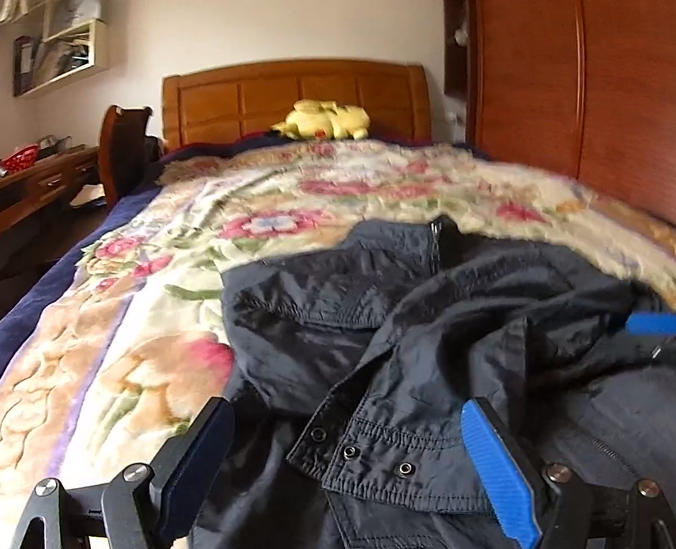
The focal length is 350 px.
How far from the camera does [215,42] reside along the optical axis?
1455mm

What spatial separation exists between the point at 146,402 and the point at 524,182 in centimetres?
100.2

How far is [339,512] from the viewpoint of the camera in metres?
0.158

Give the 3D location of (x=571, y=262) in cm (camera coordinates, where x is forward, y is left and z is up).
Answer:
(40.0, -32.0, 2.5)

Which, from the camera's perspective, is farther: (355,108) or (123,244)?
(355,108)

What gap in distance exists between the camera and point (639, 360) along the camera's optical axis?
0.725 ft

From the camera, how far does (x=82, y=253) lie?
0.575m

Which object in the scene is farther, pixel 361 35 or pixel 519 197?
pixel 361 35

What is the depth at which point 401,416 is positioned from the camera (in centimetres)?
20.3

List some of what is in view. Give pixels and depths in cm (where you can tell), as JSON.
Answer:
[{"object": "flowered blanket", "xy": [92, 364], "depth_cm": 28.2}, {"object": "chair", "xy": [122, 151], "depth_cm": 99.4}, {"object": "wooden headboard", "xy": [294, 97], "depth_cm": 159.9}, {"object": "dark jacket", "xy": [411, 342], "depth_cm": 23.5}, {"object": "tall wooden wardrobe", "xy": [607, 78]}]

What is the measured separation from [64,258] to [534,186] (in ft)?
3.793

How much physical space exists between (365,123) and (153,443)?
5.175 feet

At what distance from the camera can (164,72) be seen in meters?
1.453

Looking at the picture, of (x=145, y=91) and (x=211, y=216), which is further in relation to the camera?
(x=145, y=91)

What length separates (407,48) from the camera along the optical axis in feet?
5.483

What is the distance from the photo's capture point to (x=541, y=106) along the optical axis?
1.078 meters

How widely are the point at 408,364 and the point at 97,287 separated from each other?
0.469m

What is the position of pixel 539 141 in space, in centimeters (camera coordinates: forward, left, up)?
(114.3, -79.1, 55.5)
